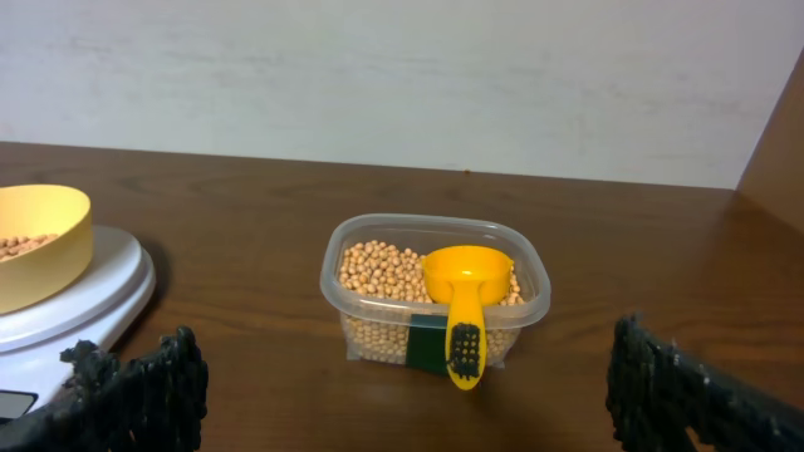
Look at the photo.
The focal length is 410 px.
[request] Which is nearer to the fingertips of the gripper, the pale yellow-green bowl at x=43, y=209 or the yellow scoop?
[reply] the yellow scoop
[request] How far must you still advance to be level with the white scale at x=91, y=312?
[reply] 16 centimeters
[request] Where is the white scale left-right relative to the gripper fingers, and how far?
[reply] 22 centimeters to the left
